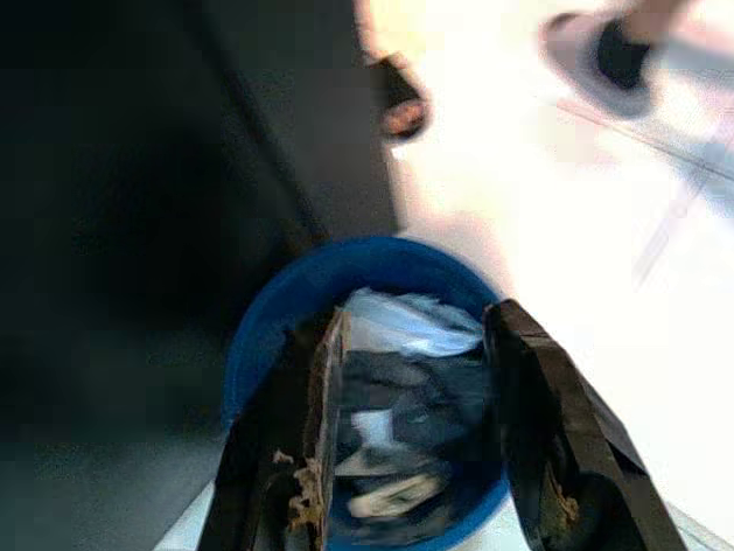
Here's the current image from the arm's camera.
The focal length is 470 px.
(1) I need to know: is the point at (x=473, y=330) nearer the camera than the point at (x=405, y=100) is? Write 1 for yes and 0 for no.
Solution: 1
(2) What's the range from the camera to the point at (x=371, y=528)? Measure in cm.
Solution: 45.1 cm, roughly.
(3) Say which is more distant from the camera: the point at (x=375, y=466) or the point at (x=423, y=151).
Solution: the point at (x=423, y=151)
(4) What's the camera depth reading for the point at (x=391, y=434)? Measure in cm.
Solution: About 50.3 cm from the camera.
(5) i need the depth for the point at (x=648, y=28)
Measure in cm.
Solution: It's about 72.0 cm away.
